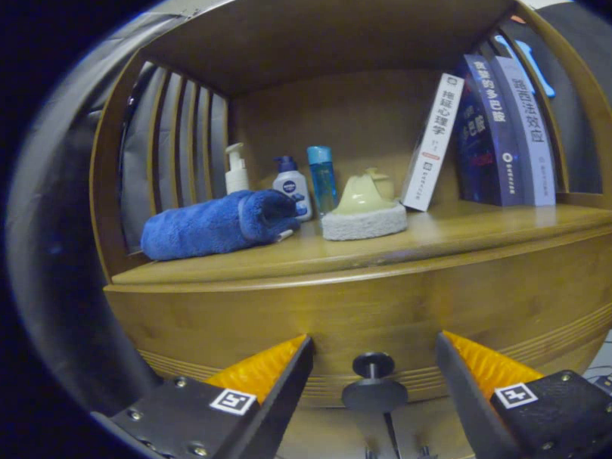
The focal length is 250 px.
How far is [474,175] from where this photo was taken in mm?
314

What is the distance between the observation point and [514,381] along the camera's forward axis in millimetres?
54

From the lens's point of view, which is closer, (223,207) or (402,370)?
(402,370)

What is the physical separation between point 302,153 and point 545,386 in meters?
0.54

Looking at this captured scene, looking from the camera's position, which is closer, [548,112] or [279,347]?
[279,347]

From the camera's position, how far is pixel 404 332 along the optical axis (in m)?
0.13

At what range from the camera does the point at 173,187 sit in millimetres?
340

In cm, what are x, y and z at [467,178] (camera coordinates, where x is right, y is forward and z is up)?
(26.7, 34.8, 10.6)

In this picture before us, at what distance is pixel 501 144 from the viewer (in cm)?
22.1

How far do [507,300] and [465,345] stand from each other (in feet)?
0.15

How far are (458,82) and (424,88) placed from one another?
0.20 meters

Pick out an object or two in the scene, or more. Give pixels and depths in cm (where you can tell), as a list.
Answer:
- countertop (459,231)
- rolled blue towel (217,224): 23.2 cm
- yellow sponge brush (364,206): 19.6 cm

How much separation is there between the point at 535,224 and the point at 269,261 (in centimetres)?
20.2

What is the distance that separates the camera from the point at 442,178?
1.398 ft

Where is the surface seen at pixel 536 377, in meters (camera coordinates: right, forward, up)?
(0.088, 0.049, -0.071)

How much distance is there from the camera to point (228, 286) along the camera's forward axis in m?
0.16

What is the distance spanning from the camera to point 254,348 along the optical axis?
0.509 ft

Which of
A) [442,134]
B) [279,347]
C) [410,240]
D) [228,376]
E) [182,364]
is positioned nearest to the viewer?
[228,376]
